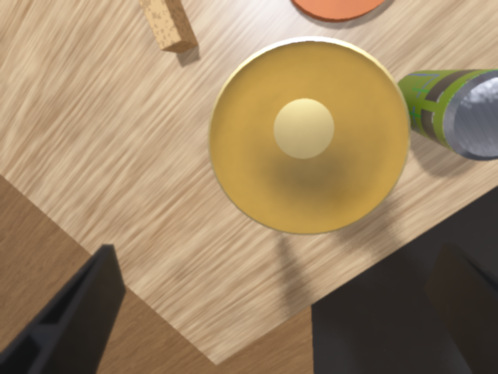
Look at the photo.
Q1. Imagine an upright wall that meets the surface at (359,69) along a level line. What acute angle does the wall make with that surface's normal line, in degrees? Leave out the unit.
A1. 68

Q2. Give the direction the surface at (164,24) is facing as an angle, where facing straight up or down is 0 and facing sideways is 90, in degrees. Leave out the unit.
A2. 0

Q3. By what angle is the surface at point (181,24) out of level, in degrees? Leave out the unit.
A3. 90

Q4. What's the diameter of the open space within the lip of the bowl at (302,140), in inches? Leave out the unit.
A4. 6.2

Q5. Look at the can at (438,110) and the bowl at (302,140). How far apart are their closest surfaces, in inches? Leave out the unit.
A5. 0.2

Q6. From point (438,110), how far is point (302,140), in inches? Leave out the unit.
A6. 5.9

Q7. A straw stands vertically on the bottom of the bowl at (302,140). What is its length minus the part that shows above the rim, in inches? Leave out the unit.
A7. 3.2

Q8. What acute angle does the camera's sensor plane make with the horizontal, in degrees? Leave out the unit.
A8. 22

